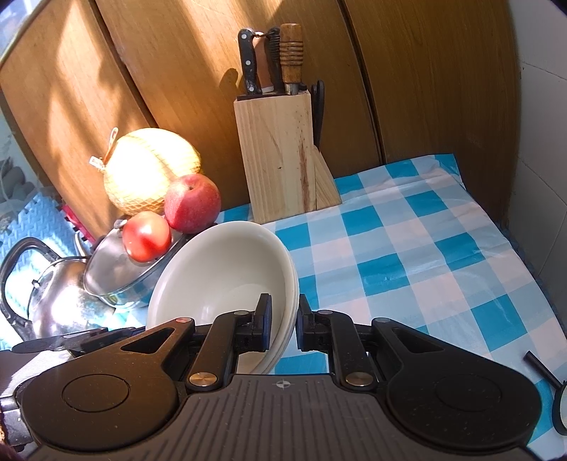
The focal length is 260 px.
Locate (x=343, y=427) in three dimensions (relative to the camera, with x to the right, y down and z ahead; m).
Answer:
(0.012, 0.036, 0.041)

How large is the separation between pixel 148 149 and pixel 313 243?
28.5 centimetres

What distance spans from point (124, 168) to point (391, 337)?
38.7 cm

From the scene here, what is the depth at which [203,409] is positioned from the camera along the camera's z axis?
1.77 inches

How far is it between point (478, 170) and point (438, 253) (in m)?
0.348

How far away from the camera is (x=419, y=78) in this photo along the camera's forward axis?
1.174ft

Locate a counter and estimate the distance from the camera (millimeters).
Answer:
[443,248], 303 millimeters

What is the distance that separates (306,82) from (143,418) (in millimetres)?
459

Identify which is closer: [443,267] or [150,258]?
[443,267]

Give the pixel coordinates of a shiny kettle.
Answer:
[57,298]

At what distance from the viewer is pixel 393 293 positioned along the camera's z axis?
0.940ft

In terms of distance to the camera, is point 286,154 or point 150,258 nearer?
point 150,258

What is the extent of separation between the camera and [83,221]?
23.21 inches

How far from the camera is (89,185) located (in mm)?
514

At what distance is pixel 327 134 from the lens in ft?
1.470

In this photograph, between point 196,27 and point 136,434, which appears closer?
point 136,434

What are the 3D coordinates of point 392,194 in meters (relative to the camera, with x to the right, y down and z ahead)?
(0.186, -0.078, 0.420)

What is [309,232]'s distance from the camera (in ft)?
1.370

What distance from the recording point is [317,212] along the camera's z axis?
1.476 feet
